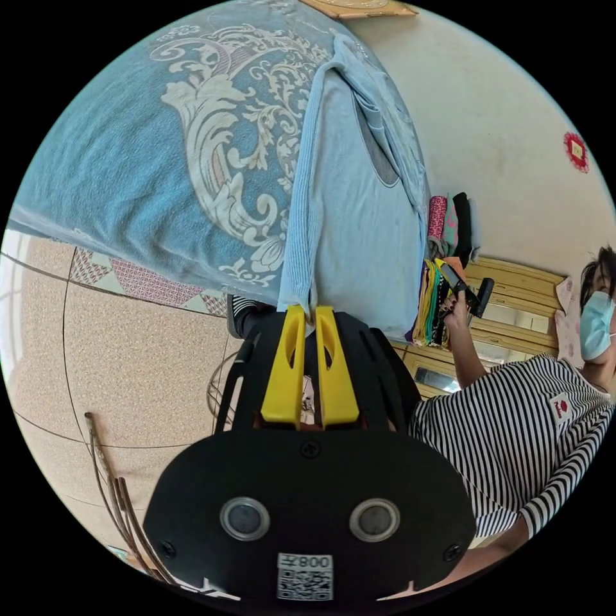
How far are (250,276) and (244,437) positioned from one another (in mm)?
158

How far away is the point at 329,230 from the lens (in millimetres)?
192

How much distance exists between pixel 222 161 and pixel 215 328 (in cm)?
73.5

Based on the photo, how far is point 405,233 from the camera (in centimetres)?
46.5

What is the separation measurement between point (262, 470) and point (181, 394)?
2.858 feet

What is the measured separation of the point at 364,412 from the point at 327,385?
0.019 metres

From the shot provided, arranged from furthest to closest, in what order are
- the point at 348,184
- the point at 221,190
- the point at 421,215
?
the point at 421,215 > the point at 348,184 > the point at 221,190

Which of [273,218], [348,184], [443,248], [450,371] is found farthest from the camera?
[450,371]

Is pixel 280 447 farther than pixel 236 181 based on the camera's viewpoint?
No

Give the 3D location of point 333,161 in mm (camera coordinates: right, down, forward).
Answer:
(30, -186, 175)

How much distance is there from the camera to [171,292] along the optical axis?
54.1cm

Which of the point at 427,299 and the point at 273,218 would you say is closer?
the point at 273,218

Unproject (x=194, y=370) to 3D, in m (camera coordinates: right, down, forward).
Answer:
(-0.503, 0.256, 0.666)

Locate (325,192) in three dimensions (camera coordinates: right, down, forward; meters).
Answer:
(0.018, -0.131, 0.172)

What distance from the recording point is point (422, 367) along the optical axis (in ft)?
5.414

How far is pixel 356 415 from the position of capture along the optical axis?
0.202ft

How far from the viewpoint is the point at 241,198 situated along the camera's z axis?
0.110m

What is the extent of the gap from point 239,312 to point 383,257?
20.06 inches

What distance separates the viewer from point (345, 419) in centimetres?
6.1

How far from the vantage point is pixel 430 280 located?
774mm

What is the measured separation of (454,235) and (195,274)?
1281mm

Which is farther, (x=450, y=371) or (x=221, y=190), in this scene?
(x=450, y=371)

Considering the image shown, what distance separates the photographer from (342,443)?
0.048 metres
